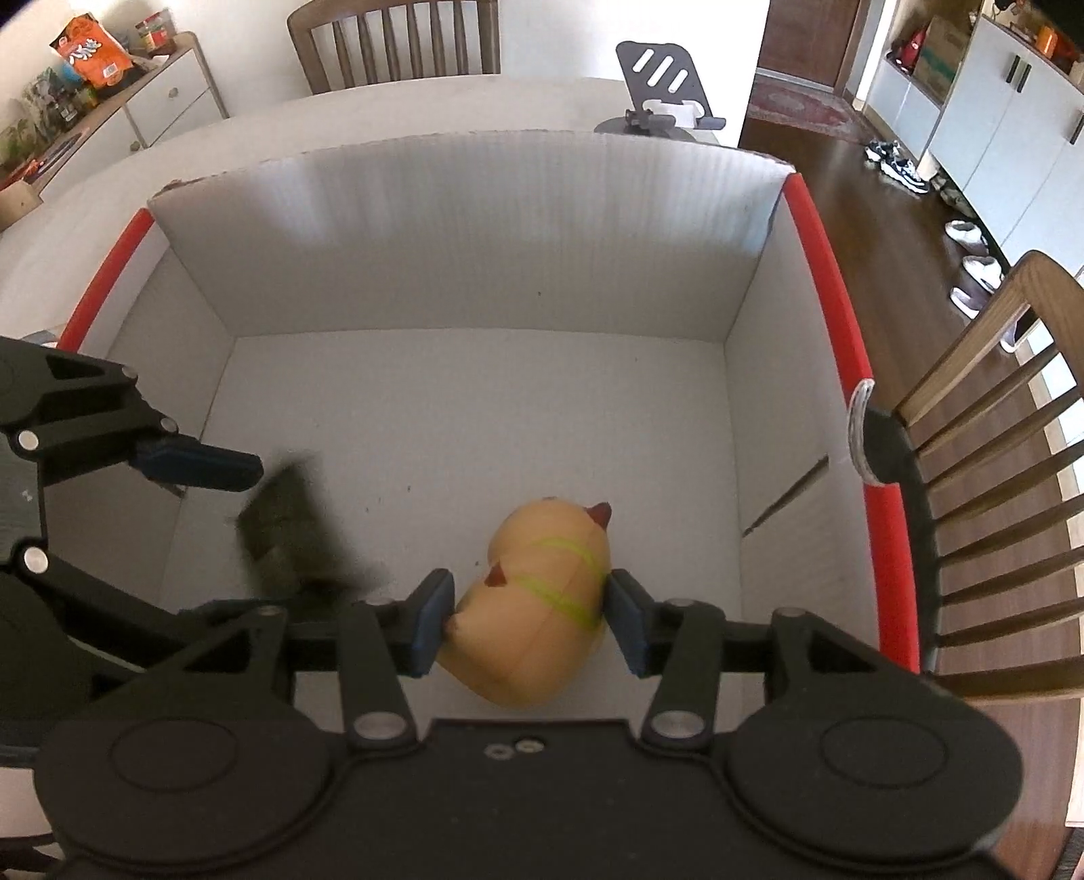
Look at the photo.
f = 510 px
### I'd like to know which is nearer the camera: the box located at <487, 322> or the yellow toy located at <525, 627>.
Should be the yellow toy.

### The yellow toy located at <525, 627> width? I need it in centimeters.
I'd say 3.5 cm.

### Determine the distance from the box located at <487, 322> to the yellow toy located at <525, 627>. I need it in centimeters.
16.2 cm

